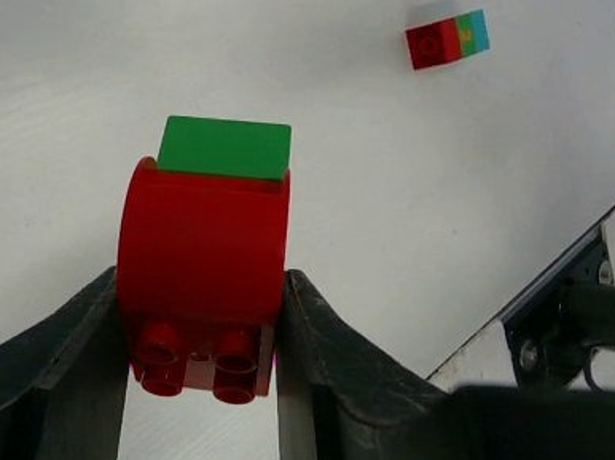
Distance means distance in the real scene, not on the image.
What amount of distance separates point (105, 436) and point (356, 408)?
0.06 m

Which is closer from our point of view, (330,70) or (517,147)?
(330,70)

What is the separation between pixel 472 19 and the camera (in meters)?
0.49

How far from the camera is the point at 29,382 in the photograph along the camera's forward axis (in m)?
0.08

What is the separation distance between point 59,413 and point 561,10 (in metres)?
0.67

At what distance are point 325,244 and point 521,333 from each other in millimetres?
256

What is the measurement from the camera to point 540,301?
616mm

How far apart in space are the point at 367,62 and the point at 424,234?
0.14 metres

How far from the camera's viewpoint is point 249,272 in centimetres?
12.2

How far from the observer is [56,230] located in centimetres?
30.4

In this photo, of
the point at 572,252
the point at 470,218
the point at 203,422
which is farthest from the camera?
the point at 572,252

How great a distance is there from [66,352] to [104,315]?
20 millimetres

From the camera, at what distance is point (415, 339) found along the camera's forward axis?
502 mm

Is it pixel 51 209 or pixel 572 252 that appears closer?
pixel 51 209

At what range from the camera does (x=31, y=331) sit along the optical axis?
98mm

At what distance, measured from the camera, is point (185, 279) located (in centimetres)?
12.0

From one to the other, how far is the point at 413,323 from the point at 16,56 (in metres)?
0.35

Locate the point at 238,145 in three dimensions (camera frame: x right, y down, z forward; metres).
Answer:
(-0.017, -0.020, 0.147)

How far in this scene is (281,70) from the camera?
40.2 cm

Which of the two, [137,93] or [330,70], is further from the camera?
[330,70]

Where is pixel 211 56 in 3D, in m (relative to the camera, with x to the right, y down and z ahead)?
(-0.058, -0.104, 0.365)

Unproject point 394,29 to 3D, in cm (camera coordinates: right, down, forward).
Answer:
(6.4, -15.1, 47.5)

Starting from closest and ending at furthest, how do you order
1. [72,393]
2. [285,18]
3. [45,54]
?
[72,393] < [45,54] < [285,18]
